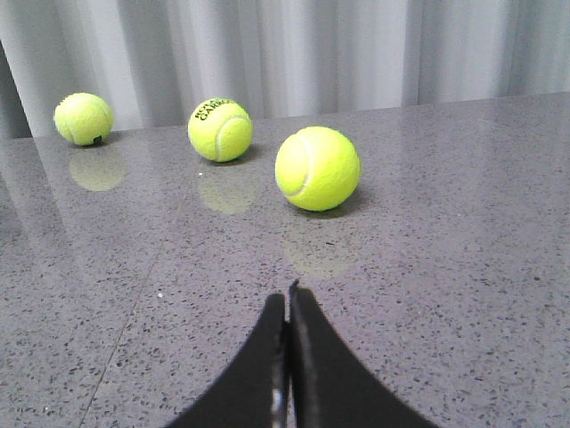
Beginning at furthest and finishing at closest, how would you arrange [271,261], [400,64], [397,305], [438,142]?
1. [400,64]
2. [438,142]
3. [271,261]
4. [397,305]

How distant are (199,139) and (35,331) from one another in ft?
0.80

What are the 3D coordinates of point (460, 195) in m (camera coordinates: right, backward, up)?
(0.143, -0.354, 0.006)

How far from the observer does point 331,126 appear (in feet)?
1.83

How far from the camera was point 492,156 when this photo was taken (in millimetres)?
425

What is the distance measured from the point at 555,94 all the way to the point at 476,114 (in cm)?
14.6

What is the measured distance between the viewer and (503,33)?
1.947ft

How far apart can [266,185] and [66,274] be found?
0.589 ft

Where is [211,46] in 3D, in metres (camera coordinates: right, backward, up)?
(-0.094, -0.589, 0.209)

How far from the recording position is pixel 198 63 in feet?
1.98

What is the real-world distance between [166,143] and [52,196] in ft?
0.53

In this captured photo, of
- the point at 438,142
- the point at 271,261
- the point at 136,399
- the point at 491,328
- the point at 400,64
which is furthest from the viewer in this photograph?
the point at 400,64

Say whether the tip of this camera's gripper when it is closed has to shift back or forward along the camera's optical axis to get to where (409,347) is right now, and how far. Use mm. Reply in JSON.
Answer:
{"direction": "forward", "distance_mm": 97}

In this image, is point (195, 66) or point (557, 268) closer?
point (557, 268)

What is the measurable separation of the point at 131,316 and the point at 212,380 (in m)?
0.07

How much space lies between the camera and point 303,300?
0.10 m

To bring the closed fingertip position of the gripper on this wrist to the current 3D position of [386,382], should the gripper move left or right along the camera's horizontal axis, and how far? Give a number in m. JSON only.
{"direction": "right", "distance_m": 0.044}

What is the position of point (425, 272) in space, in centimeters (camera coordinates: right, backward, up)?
(8.6, -26.6, -4.1)

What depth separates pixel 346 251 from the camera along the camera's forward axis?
0.29m

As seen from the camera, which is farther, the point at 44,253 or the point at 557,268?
the point at 44,253

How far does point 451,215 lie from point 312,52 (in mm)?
353

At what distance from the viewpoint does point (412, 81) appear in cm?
62.3

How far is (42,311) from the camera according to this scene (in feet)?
0.86

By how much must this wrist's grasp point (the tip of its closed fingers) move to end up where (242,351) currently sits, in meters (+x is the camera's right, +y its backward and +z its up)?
(-0.011, 0.033, 0.004)

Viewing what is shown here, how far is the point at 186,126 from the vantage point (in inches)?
23.91

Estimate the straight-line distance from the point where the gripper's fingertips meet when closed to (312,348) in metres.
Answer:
0.03
